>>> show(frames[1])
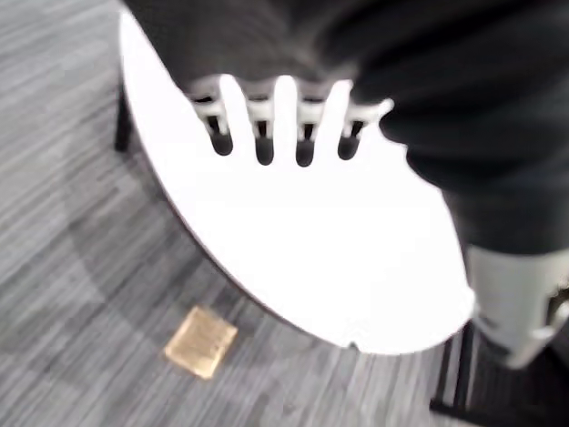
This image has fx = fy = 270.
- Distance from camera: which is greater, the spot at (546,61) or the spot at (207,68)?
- The spot at (207,68).
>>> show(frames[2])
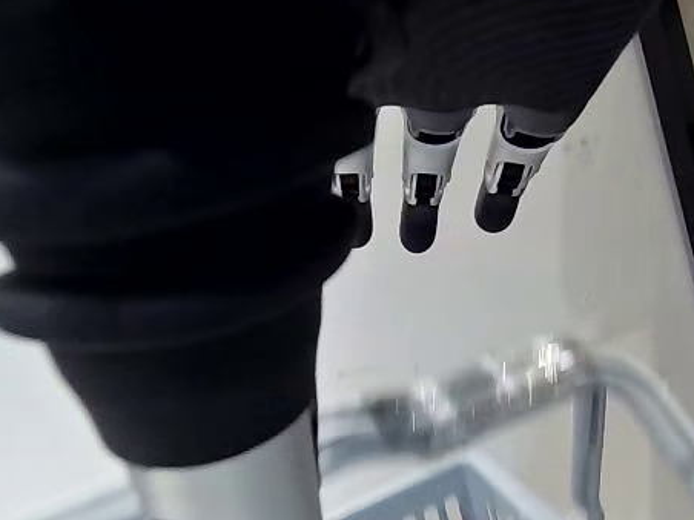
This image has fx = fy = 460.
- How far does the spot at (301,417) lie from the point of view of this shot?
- Maybe 9.0 cm.
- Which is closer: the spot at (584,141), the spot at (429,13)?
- That's the spot at (429,13).
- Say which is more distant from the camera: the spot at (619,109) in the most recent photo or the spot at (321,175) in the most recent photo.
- The spot at (619,109) in the most recent photo, by depth.
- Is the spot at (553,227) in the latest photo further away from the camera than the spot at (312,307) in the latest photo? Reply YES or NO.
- YES
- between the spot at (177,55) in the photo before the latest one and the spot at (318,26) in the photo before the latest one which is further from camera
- The farther one is the spot at (177,55) in the photo before the latest one.
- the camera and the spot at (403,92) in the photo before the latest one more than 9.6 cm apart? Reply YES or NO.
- NO
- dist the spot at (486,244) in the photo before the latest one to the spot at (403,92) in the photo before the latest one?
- 4.9 cm or so.
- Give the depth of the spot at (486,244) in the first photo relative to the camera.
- Close to 7.7 cm.
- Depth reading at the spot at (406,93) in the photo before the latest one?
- About 6.4 cm from the camera.
